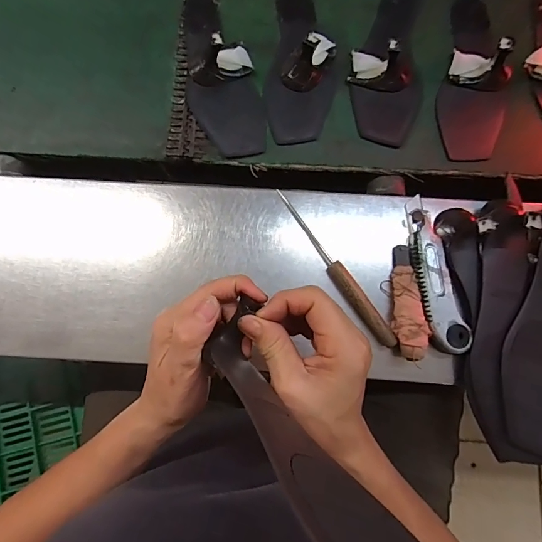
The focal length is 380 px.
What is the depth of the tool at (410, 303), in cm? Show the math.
Edge pixels: (393, 248), (422, 359)
Physical size across the view ≈ 11.6 cm
Size in pixels = √((422 − 393)² + (359 − 248)²) = 115 px
Distance = focal length × physical size / size in pixels = 380 × 11.6 / 115 = 38.3 cm
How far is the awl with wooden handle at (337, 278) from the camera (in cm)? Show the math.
Edge pixels: (277, 189), (393, 349)
Physical size across the view ≈ 20.6 cm
Size in pixels = √((393 − 277)² + (349 − 189)²) = 198 px
Distance = focal length × physical size / size in pixels = 380 × 20.6 / 198 = 39.5 cm
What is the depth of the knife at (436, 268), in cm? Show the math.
Edge pixels: (407, 202), (458, 354)
Physical size across the view ≈ 16.6 cm
Size in pixels = √((458 − 407)² + (354 − 202)²) = 160 px
Distance = focal length × physical size / size in pixels = 380 × 16.6 / 160 = 39.4 cm
